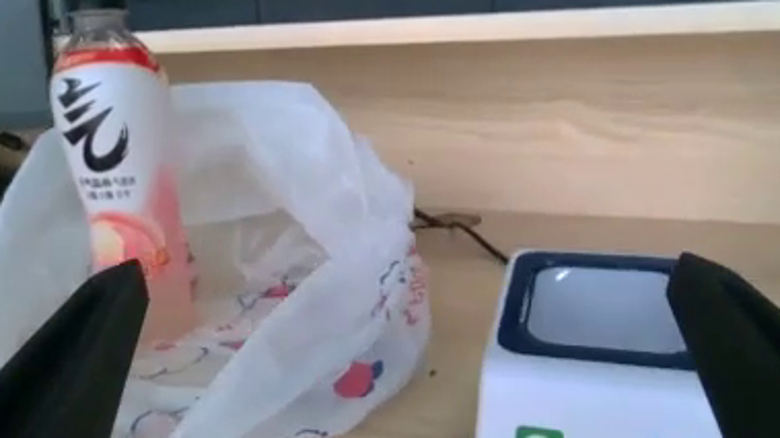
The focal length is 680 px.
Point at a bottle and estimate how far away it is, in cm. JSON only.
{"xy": [112, 110], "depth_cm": 38.1}
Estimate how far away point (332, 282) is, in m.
0.35
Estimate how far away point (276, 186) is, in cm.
50.4
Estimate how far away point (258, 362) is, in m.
0.32
